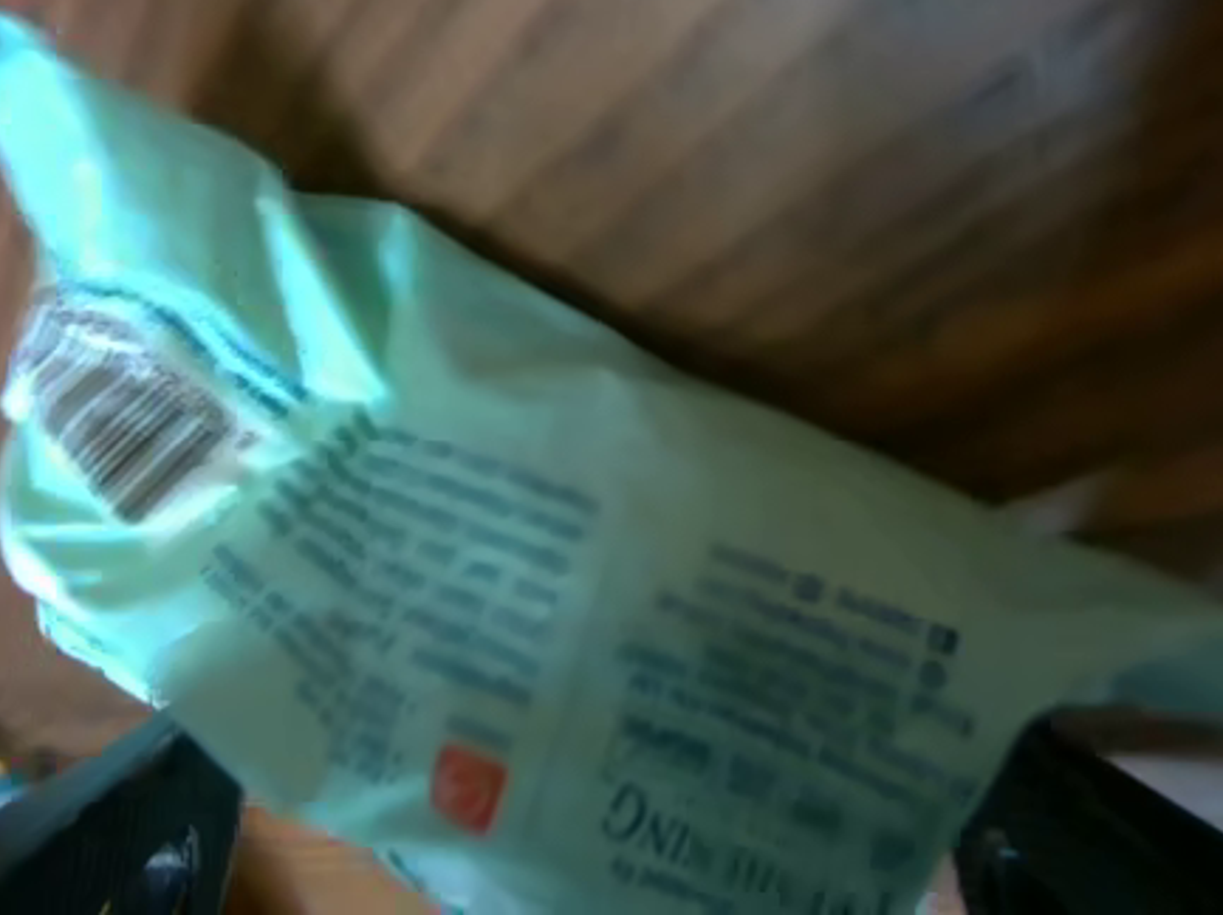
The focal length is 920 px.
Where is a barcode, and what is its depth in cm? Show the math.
Location: (136, 425)
Edges: (62, 445), (152, 355)
Apparent size = √((152 - 62)² + (445 - 355)²) = 127 px
Physical size ≈ 1.2 cm
Distance = focal length × physical size / apparent size = 920 × 1.2 / 127 = 8.7 cm
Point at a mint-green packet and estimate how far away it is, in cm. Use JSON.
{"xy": [563, 628], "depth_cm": 7.7}
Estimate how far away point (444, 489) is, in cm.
8.3
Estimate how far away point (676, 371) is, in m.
0.096
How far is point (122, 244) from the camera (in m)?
0.086
